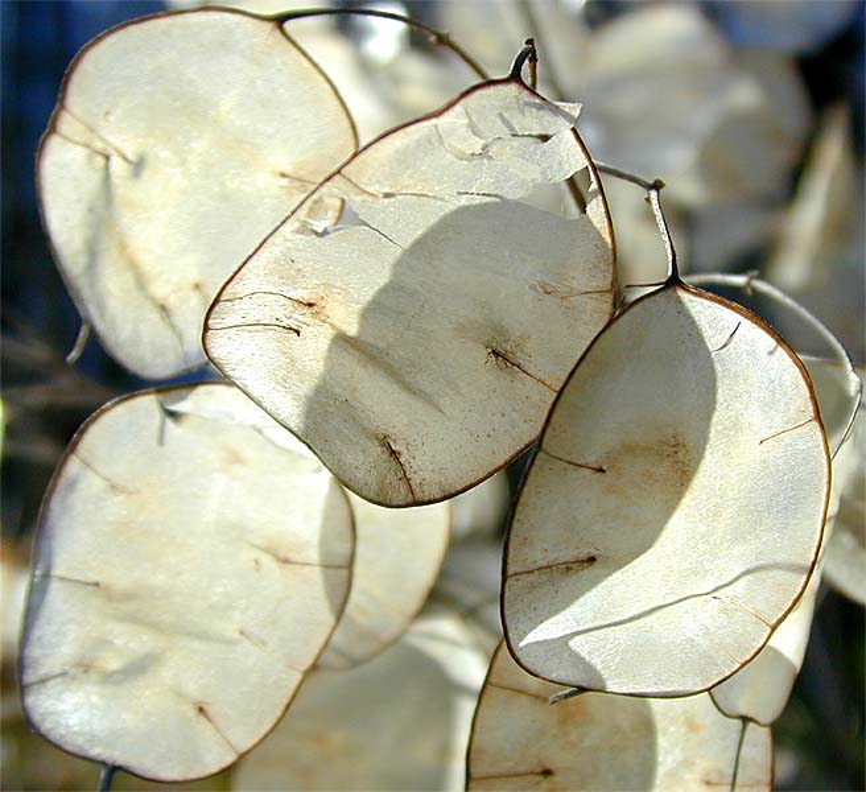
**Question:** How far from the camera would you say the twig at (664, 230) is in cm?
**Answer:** About 14.5 centimeters.

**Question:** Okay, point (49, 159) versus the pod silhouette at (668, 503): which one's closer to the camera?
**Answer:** The pod silhouette at (668, 503) is the nearer one.

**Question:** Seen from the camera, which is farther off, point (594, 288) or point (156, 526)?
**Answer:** Probably point (156, 526).

